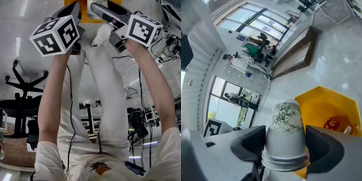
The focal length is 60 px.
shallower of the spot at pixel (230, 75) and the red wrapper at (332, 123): the red wrapper at (332, 123)
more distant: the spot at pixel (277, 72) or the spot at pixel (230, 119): the spot at pixel (230, 119)
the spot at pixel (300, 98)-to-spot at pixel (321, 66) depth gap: 0.268 metres
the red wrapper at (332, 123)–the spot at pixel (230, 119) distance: 4.169 metres
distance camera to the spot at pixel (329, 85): 0.342 metres
